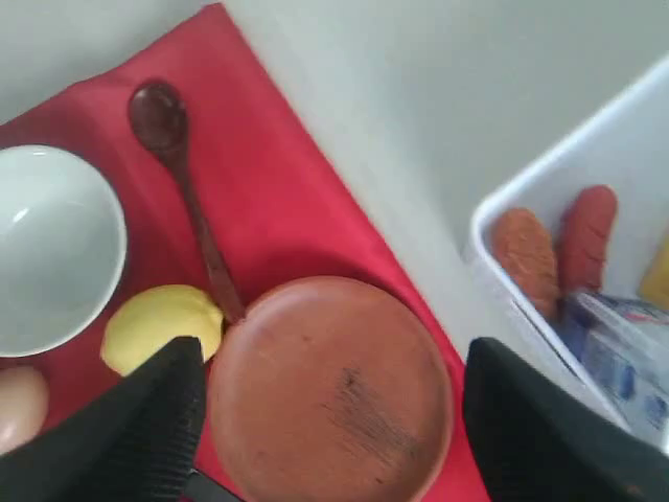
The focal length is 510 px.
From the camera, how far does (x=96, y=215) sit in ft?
1.156

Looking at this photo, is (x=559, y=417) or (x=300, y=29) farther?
(x=300, y=29)

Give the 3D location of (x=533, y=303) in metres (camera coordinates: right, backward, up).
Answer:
(0.119, -0.306, -0.043)

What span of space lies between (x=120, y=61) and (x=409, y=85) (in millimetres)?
217

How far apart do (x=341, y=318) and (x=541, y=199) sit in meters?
0.154

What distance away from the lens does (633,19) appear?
0.365m

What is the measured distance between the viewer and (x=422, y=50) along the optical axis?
1.230 ft

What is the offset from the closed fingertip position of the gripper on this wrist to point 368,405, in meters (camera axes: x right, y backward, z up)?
(0.021, -0.201, -0.075)

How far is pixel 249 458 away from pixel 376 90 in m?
0.260

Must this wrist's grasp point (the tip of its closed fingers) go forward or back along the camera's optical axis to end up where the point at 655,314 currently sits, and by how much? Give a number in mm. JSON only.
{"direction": "forward", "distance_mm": 132}

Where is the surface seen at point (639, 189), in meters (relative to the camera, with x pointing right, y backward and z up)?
(0.201, -0.341, 0.027)

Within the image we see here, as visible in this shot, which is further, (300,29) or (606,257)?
(300,29)

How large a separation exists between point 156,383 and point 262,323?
0.241 metres

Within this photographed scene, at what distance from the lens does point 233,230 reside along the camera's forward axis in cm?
35.3

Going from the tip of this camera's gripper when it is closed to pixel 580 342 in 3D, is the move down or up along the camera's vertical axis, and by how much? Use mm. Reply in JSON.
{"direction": "down", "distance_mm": 27}

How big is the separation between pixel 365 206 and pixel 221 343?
132 mm

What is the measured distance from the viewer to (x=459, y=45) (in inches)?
14.69

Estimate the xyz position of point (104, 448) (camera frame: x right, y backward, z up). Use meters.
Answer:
(-0.032, -0.073, -0.030)

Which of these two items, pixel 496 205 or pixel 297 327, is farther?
pixel 297 327

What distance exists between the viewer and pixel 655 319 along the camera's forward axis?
24.7 cm

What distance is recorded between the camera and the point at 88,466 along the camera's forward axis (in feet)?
0.222

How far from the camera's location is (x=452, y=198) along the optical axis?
35.3 cm

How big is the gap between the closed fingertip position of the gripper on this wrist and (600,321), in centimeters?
20.4

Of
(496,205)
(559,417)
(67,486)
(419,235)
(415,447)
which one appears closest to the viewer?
(67,486)

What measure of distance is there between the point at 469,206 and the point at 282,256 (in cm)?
13.2

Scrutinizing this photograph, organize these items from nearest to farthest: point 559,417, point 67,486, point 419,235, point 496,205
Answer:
point 67,486, point 559,417, point 496,205, point 419,235

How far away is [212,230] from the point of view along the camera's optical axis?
1.160 feet
